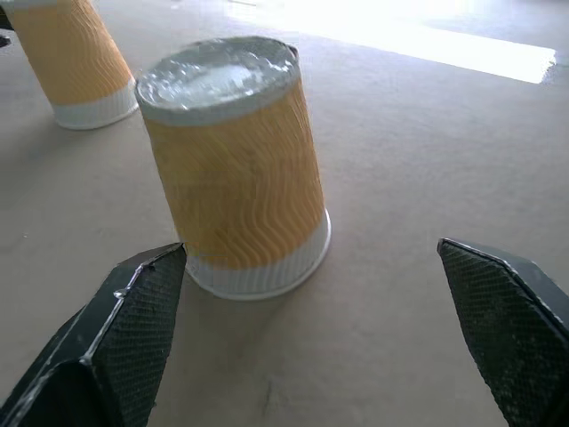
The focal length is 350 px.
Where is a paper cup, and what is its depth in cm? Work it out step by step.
Location: (82, 70)
Endpoints: (34, 72), (110, 35)
Size in pixels = √((110 - 34)² + (72 - 35)²) = 85 px
True size ≈ 5.9 cm
Depth = focal length × true size / size in pixels = 350 × 5.9 / 85 = 24.3 cm
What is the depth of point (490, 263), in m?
0.08
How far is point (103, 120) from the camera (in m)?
0.26
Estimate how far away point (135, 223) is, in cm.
18.8
